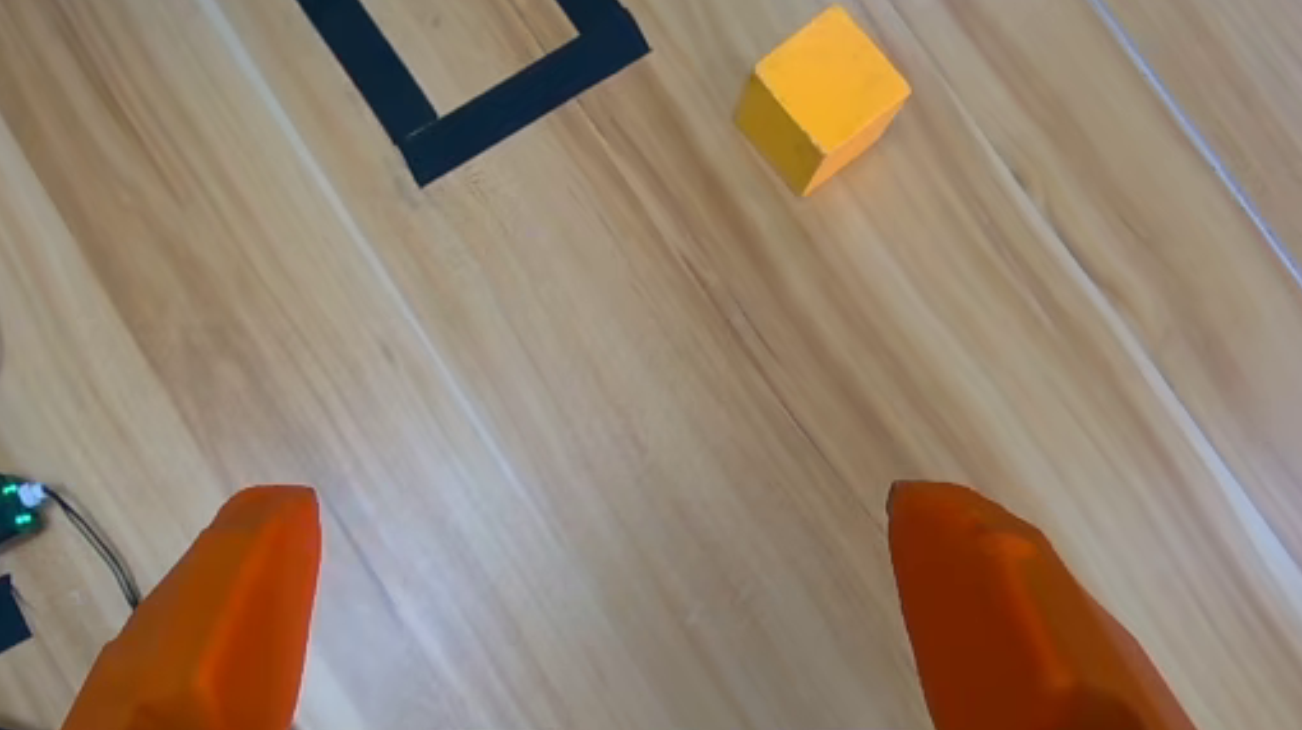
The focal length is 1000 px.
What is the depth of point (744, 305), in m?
0.368
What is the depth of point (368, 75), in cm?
37.8
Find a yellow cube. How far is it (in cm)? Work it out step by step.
Position in the image: (825, 95)
Edge pixels: (762, 150), (877, 49)
Span in the image = √((877 − 762)² + (150 − 49)²) = 153 px
Real span ≈ 5.0 cm
Distance = focal length × real span / span in the image = 1000 × 5.0 / 153 = 32.7 cm
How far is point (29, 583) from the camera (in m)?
0.358
